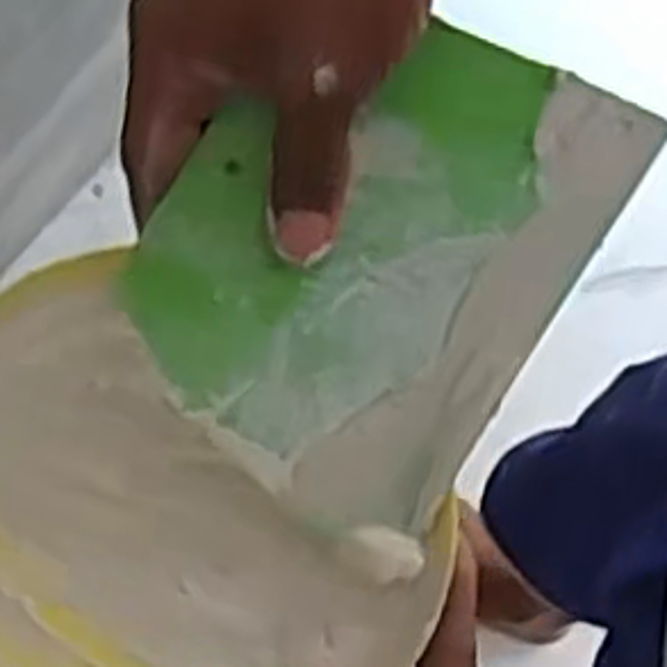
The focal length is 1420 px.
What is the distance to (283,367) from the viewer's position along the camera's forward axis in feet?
1.455

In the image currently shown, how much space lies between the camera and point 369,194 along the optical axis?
1.454 ft

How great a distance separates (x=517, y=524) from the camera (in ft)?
3.436

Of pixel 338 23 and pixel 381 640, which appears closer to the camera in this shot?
pixel 338 23

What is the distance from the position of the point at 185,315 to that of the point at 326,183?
6.0cm

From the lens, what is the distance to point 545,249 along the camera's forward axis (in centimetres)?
45.8

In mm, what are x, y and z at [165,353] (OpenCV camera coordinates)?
(-52, 6, 438)

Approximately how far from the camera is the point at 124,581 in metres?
0.449

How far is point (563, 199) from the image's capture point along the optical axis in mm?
458

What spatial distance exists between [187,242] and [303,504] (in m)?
0.091

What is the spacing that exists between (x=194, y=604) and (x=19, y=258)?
98.5 cm

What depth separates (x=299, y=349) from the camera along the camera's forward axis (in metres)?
0.443

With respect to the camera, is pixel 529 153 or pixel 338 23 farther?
pixel 529 153

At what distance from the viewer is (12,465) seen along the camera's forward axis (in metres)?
0.461

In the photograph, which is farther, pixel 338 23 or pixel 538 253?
pixel 538 253

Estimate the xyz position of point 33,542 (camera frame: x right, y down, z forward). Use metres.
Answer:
(-0.097, 0.067, 0.452)

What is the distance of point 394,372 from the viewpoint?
0.450 meters

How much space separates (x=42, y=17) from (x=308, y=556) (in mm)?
710

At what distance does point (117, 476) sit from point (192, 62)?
139mm

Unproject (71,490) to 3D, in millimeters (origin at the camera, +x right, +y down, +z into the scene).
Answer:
(-86, 51, 460)

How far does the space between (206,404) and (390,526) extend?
2.83 inches
